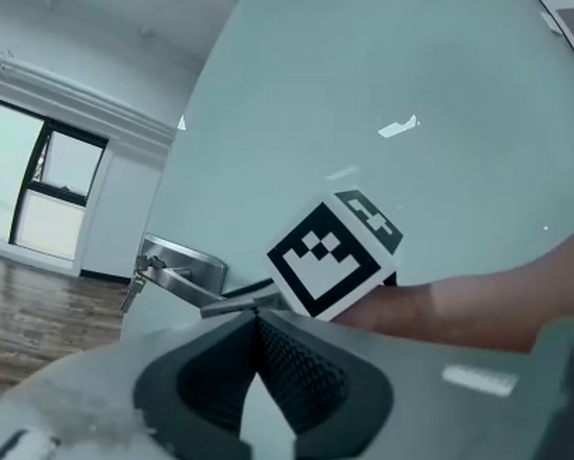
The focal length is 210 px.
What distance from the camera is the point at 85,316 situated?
1282mm

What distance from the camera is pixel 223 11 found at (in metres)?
1.481

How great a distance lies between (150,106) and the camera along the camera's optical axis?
197.6cm

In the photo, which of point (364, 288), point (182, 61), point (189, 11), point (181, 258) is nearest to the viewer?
point (364, 288)

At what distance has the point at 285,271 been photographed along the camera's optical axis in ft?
0.453

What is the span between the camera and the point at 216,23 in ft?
5.352

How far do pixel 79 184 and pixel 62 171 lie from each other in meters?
0.274

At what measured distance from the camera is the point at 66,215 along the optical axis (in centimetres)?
175.5

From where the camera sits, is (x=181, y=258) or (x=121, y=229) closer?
(x=181, y=258)

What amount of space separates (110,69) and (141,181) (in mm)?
1476

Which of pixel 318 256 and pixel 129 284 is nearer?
pixel 318 256

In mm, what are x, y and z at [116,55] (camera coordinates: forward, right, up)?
(1514, -1990, 2084)

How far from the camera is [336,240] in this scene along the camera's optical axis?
0.128 meters

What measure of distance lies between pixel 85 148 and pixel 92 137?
0.170 meters

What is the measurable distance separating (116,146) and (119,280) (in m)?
1.703

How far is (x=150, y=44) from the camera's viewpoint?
174.0 cm

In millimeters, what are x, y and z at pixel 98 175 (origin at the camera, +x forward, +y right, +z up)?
(1817, -2179, 583)

